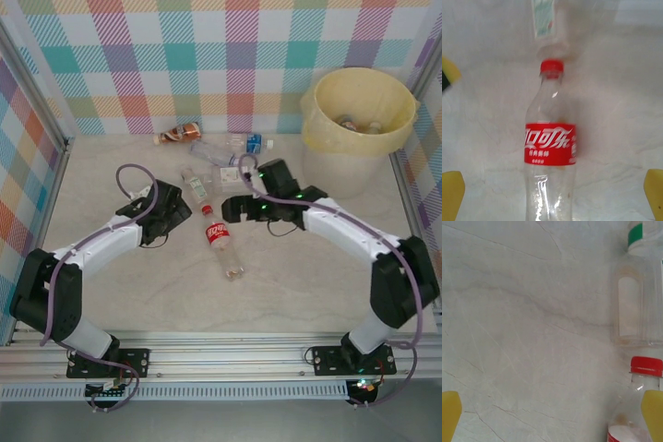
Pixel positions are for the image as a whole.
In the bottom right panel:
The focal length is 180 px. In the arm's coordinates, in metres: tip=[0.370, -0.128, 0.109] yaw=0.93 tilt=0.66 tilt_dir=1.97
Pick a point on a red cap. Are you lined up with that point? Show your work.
Red cap: pixel (646, 366)
Spot straight below the gripper: (516, 378)
Gap right in the image ≈ 0.118 m
Gap up in the image ≈ 0.009 m
Image right, in the arm's axes = (cos(yaw), sin(yaw)) = (cos(0.93), sin(0.93)) = (0.598, 0.802)
Image up, in the arm's axes = (-sin(yaw), cos(yaw)) = (-0.802, 0.598)
Move = gap right × image right + gap up × image up = 0.118 × (0.598, 0.802) + 0.009 × (-0.802, 0.598) = (0.063, 0.100) m
Goal = tip + move = (0.370, -0.128) + (0.063, 0.100) = (0.433, -0.028) m
Distance to move = √(0.063² + 0.100²) = 0.118 m
Lined up (within 0.02 m)? 0.118 ≥ 0.02, so no
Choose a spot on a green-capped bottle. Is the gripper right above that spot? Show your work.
Green-capped bottle: pixel (648, 299)
Spot straight below the gripper: (516, 378)
Gap right in the image ≈ 0.108 m
Gap up in the image ≈ 0.071 m
Image right, in the arm's axes = (cos(yaw), sin(yaw)) = (cos(0.93), sin(0.93)) = (0.598, 0.802)
Image up, in the arm's axes = (-sin(yaw), cos(yaw)) = (-0.802, 0.598)
Move = gap right × image right + gap up × image up = 0.108 × (0.598, 0.802) + 0.071 × (-0.802, 0.598) = (0.008, 0.129) m
Goal = tip + move = (0.370, -0.128) + (0.008, 0.129) = (0.378, 0.001) m
Distance to move = √(0.008² + 0.129²) = 0.129 m
Lined up (within 0.02 m)? 0.129 ≥ 0.02, so no
